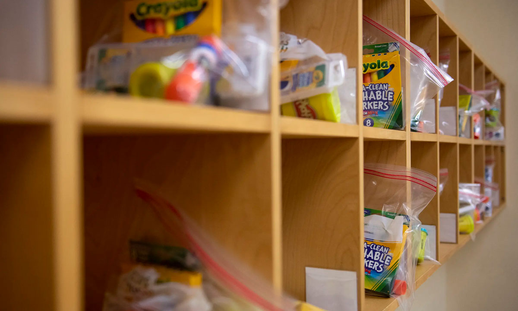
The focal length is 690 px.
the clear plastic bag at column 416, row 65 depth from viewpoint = 4.2 ft
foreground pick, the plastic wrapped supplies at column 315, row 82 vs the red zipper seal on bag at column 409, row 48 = the plastic wrapped supplies
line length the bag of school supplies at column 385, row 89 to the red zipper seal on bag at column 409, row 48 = 0.3 ft
